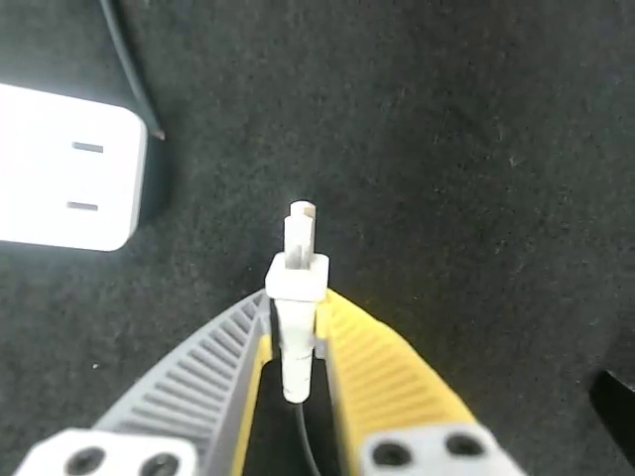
Operator: What is the Euclidean distance between pixel (x=158, y=127) and pixel (x=430, y=296)? Answer in centimetres. Digits only.
Robot: 9.4
Operator: What depth would a depth sensor at the camera report for pixel (x=526, y=457)? Answer in centimetres. Digits only.
Robot: 16.4
Operator: Checking: how far is pixel (x=159, y=260) from my camera right now? Answer in centimetres. Digits only.
Robot: 11.9
Operator: Determine the distance from pixel (x=526, y=457) to pixel (x=28, y=28). Answer in centimetres. Digits only.
Robot: 20.2
Operator: the depth at pixel (x=28, y=28)? Answer in centimetres. Digits only.
Robot: 10.3
Operator: How far is pixel (x=206, y=170) from where the picture was taken? Answer in centimetres. Digits only.
Robot: 11.9
Operator: how far past pixel (x=189, y=93) is pixel (x=430, y=296), depth-wise
Answer in centimetres. Digits only.
Robot: 2.8
Operator: How far back from the lens is pixel (x=158, y=127)? Answer in centimetres. Digits only.
Robot: 11.3
